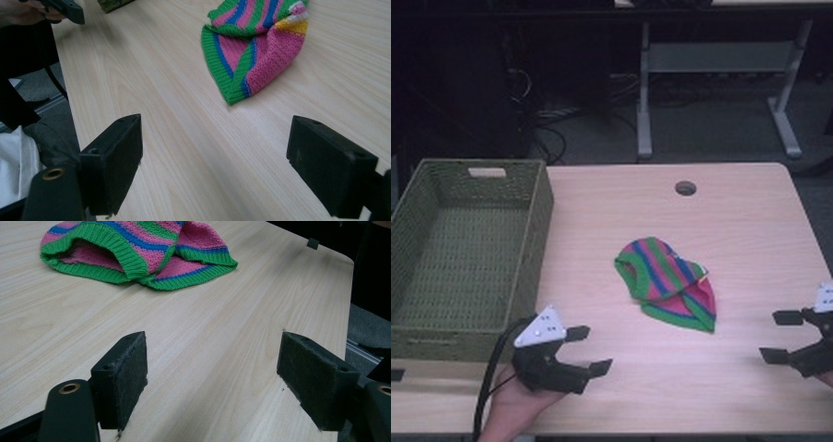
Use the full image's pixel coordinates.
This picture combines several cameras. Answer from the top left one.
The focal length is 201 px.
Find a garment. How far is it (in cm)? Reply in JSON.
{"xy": [258, 43], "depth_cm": 22.5}
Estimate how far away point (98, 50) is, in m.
0.323
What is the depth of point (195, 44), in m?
0.277
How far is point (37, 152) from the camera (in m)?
0.319
